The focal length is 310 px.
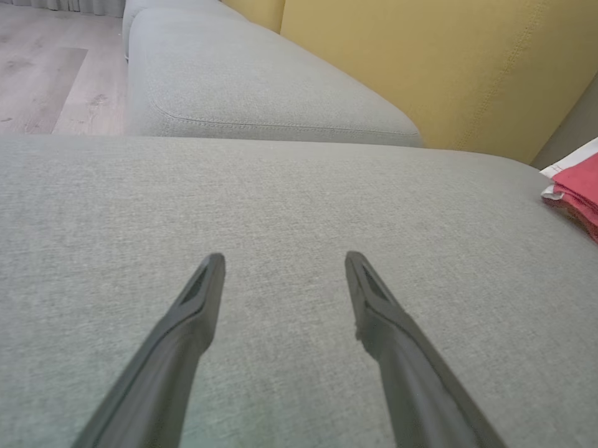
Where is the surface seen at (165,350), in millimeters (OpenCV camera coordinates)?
(-30, 28, 65)

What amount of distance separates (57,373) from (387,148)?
39.5 cm

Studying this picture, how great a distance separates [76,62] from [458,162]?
75.40 inches

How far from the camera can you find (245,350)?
4.93 inches

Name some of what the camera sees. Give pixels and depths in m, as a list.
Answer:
- yellow back cushion (446, 63): 0.663 m

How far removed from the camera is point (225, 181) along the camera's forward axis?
0.228m

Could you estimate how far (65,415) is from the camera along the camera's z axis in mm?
92

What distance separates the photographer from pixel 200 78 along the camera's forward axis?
51.5 centimetres

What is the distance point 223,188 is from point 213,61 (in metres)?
0.487

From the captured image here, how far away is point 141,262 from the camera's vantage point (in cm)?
14.8

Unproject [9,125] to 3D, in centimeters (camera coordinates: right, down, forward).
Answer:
(-93.5, -32.2, 91.3)

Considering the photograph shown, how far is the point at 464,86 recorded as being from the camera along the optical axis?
2.079ft

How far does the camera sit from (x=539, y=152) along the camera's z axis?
0.779 m

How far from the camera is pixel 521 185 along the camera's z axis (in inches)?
15.49

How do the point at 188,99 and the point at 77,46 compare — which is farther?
the point at 77,46

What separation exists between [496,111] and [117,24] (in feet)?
9.902

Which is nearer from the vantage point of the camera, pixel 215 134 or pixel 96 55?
pixel 215 134

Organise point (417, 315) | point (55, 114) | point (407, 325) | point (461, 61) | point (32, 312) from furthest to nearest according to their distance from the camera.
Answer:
point (55, 114) → point (461, 61) → point (417, 315) → point (32, 312) → point (407, 325)
